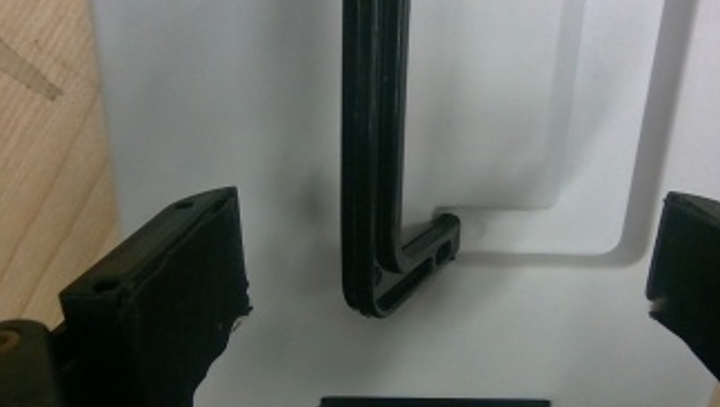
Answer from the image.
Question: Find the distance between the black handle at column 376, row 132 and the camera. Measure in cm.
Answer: 8.7cm.

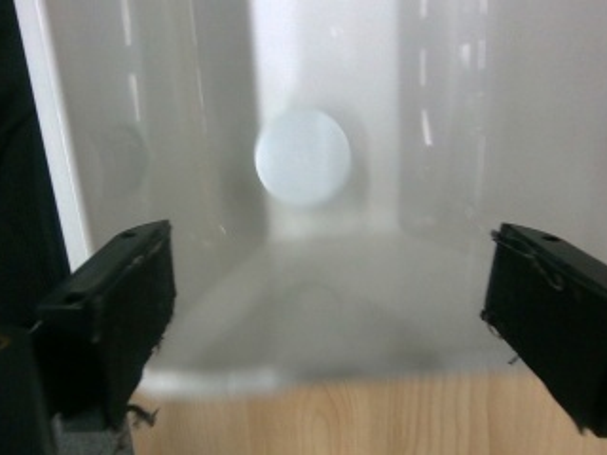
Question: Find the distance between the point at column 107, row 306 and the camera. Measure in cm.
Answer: 6.7cm.

